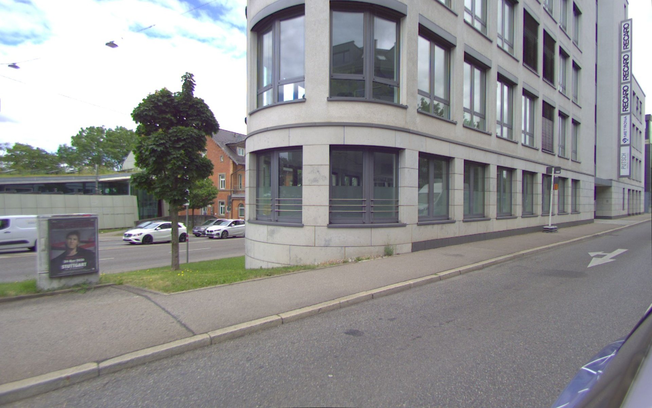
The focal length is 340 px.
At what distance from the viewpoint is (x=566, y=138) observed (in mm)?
19919

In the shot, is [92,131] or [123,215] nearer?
[123,215]

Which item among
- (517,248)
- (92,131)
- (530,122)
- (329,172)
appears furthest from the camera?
(92,131)

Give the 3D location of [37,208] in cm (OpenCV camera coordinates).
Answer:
(-2328, 64, 2758)

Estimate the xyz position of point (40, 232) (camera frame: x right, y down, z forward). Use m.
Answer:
(-4.30, 0.47, 5.16)

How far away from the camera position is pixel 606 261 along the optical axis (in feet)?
27.8

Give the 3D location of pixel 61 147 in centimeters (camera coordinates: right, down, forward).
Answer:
(-4243, -825, 5495)

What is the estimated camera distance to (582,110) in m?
21.1

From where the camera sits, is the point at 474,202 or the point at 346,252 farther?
the point at 474,202

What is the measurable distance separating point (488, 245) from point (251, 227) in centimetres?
732

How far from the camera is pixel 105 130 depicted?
198ft

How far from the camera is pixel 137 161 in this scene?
11.9 metres

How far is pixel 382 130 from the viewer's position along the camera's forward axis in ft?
28.6

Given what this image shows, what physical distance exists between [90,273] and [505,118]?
17.0 m

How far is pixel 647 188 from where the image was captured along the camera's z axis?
41.0 metres

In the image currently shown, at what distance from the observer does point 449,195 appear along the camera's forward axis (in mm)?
11085

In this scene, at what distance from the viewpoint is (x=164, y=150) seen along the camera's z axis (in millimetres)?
10926

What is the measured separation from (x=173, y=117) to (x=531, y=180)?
16244 mm

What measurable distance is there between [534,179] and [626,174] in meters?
23.5

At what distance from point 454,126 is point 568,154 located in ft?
42.1

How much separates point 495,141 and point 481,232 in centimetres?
351

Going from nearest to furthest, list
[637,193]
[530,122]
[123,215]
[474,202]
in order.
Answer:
1. [474,202]
2. [530,122]
3. [123,215]
4. [637,193]

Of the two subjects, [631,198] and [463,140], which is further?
[631,198]
